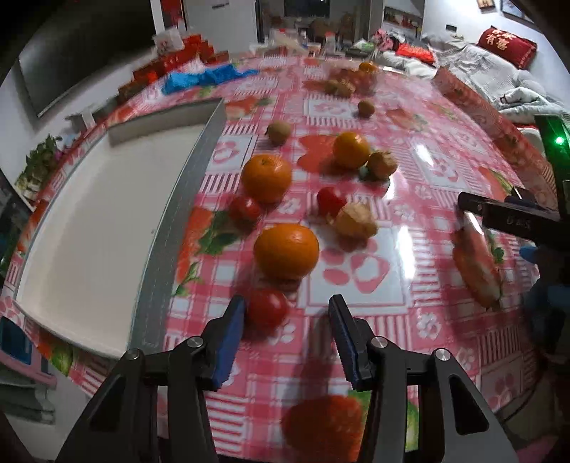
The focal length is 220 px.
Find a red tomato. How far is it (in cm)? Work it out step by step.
Pixel: (331, 201)
Edge pixels: (319, 213), (338, 190)
Apparent size = √((338 - 319)² + (213 - 190)²) = 30 px
Real size ≈ 2.2 cm
Distance = focal length × real size / apparent size = 220 × 2.2 / 30 = 16.1 cm
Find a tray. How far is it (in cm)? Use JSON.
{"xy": [98, 270], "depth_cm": 13.6}
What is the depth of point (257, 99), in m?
0.294
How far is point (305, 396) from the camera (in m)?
0.098
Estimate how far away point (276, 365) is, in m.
0.108
